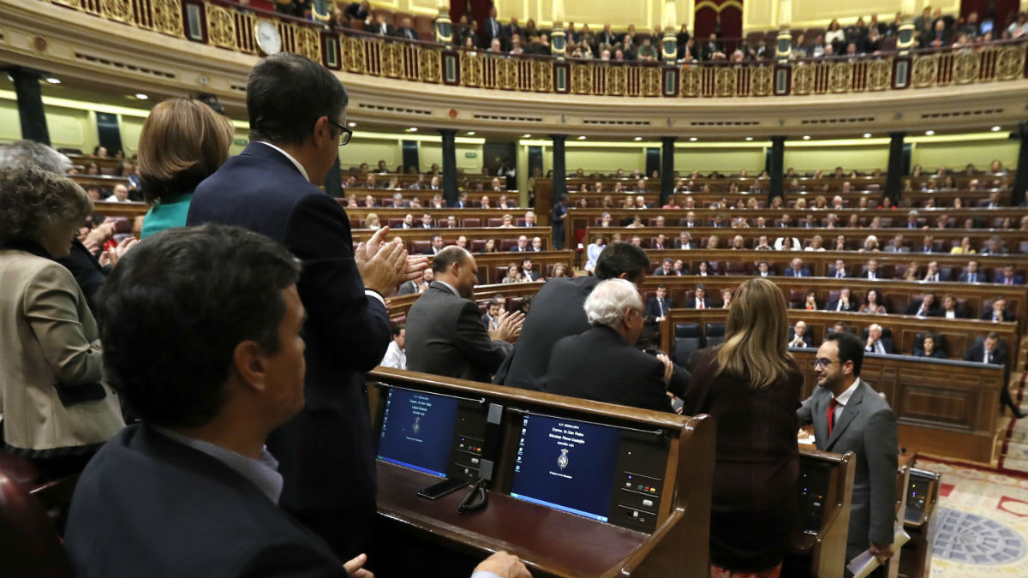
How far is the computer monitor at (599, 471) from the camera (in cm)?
132.8
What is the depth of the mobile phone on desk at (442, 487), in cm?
142.7
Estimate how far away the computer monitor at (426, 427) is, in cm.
160.4
